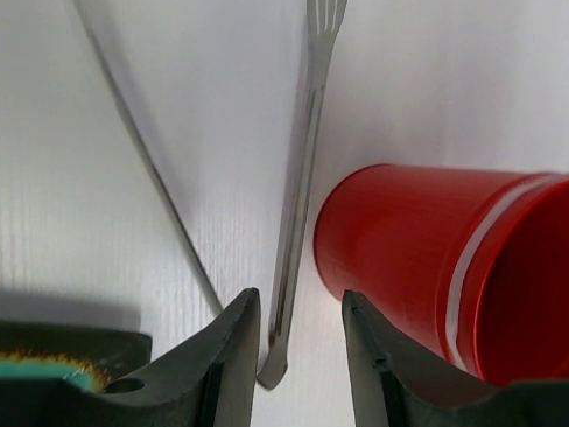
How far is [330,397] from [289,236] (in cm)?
12.5

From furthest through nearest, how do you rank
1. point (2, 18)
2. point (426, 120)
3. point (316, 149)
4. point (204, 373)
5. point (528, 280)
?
1. point (426, 120)
2. point (316, 149)
3. point (528, 280)
4. point (2, 18)
5. point (204, 373)

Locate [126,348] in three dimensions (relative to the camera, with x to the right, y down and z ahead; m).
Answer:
(-0.086, 0.074, 0.248)

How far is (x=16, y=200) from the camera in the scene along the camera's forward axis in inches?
9.53

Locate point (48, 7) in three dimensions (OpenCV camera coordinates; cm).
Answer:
(-11.7, -10.2, 23.7)

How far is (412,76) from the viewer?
312mm

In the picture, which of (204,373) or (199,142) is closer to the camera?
(204,373)

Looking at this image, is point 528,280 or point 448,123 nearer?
point 528,280

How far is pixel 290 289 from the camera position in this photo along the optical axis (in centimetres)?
30.0

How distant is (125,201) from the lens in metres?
0.260

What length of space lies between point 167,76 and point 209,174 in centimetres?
5.8

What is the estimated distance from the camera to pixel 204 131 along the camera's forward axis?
27.0 cm

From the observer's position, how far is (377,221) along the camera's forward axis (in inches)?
9.36

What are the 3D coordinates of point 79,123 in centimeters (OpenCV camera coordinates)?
(-10.7, -4.7, 24.8)

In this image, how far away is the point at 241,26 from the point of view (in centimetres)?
27.0

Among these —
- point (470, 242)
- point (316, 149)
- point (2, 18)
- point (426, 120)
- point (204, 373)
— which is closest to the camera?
point (204, 373)

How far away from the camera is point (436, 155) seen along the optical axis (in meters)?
0.327

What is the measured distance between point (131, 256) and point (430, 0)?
0.255 metres

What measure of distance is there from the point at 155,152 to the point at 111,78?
44 millimetres

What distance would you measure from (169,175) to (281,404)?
0.172 m

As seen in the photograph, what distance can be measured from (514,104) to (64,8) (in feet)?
1.005

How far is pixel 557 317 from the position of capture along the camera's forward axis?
0.240 meters

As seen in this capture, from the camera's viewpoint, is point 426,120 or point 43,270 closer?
point 43,270
